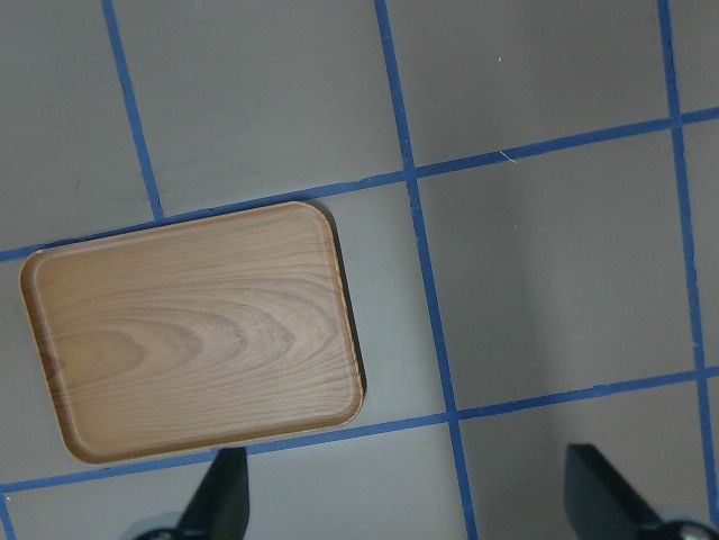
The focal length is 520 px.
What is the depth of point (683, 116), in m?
0.47
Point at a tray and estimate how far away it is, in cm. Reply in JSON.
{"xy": [197, 326], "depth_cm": 51.4}
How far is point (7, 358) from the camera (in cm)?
52.7
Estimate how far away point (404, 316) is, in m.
0.51
